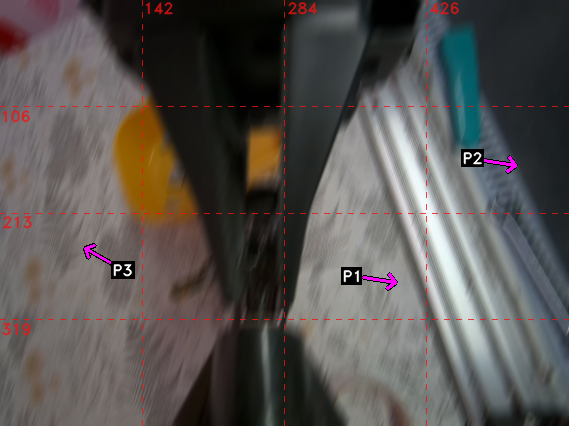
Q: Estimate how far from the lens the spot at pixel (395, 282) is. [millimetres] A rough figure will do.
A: Approximately 302 mm
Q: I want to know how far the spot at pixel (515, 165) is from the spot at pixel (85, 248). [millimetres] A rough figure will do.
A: Approximately 617 mm
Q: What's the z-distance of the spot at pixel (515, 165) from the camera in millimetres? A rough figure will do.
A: Approximately 307 mm
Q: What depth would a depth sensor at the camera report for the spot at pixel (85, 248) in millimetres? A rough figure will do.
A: Approximately 371 mm
